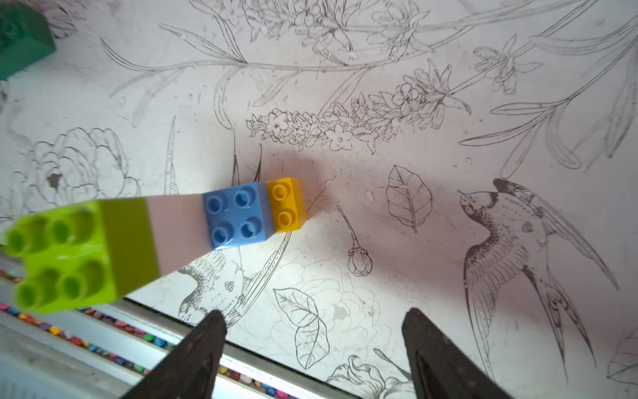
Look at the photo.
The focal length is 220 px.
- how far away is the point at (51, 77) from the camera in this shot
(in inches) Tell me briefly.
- Somewhere near 7.9 inches.
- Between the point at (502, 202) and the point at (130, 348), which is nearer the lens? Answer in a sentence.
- The point at (502, 202) sits closer.
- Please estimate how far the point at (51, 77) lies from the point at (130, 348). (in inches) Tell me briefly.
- Roughly 9.4 inches in a straight line.
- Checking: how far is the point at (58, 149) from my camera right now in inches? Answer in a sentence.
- It's about 8.0 inches away.
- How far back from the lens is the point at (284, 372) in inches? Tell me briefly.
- Close to 7.4 inches.
